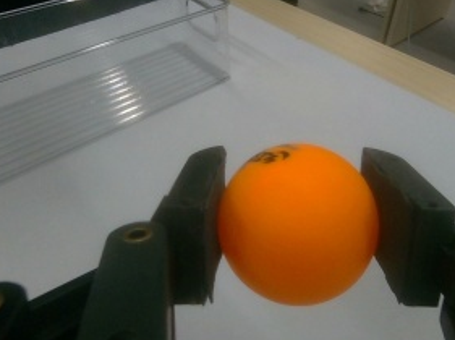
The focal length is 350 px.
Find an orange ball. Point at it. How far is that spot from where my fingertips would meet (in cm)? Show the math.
Where the fingertips would meet: at (287, 171), depth ~ 11.2 cm
Orange ball: at (297, 212), depth ~ 6.9 cm
Forward = object depth - fingertip depth = 6.9 - 11.2 = -4.3 cm
Right of the fingertips ~ -0.2 cm
Down from the fingertips ~ 0.6 cm
Straight-line distance = sqrt(forward**2 + right**2 + down**2) = sqrt((-4.3)**2 + (-0.2)**2 + 0.6**2) = 4.3 cm
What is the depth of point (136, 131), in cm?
28.4
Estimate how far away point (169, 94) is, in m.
0.316
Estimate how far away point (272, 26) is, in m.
0.421
